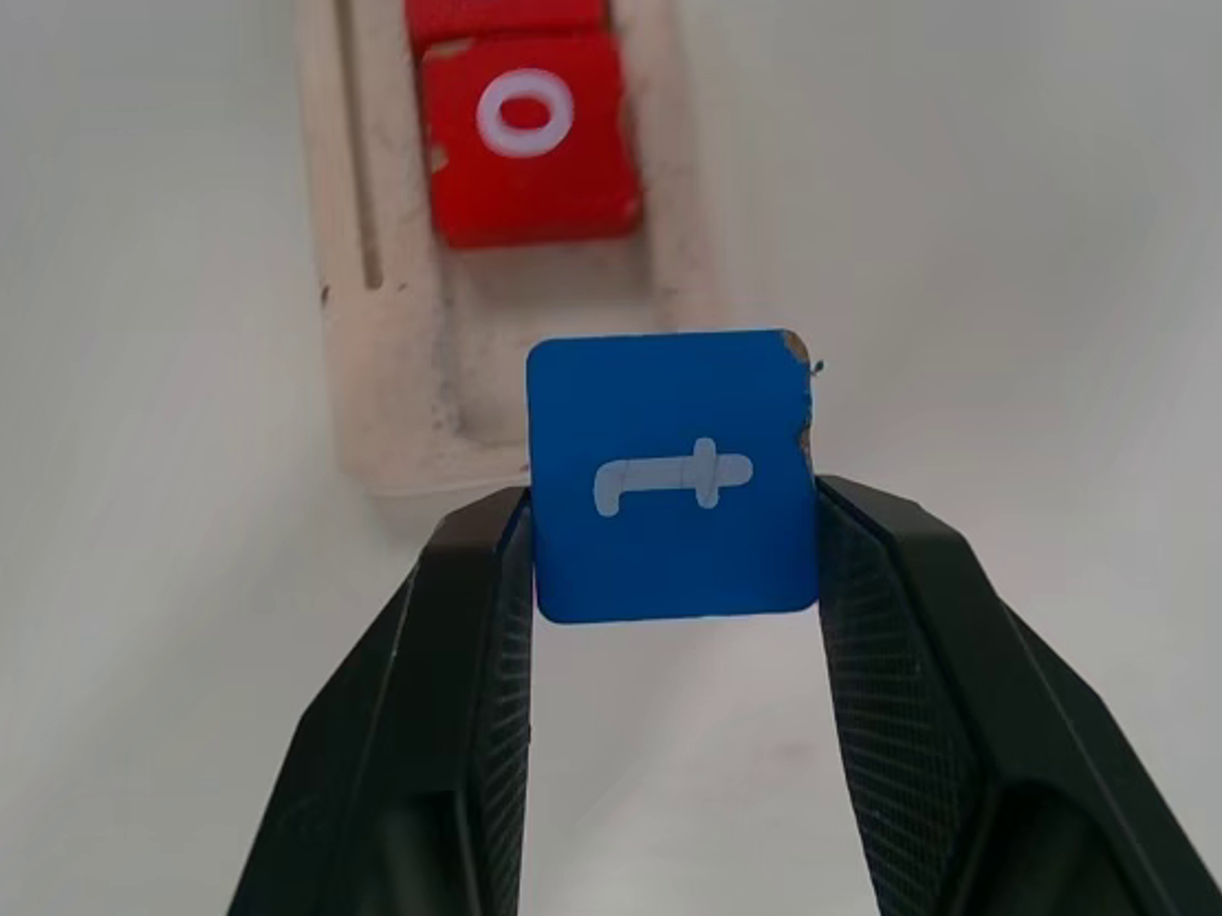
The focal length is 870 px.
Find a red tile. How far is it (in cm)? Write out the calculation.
Position in the image: (527, 150)
Endpoints: (522, 39), (539, 241)
Size in the image = √((539 − 522)² + (241 − 39)²) = 203 px
Real size ≈ 3.2 cm
Distance from the camera = focal length × real size ÷ size in the image = 870 × 3.2 ÷ 203 = 13.7 cm
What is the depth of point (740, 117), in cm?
14.4
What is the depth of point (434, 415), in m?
0.135
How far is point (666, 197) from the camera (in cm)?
14.1
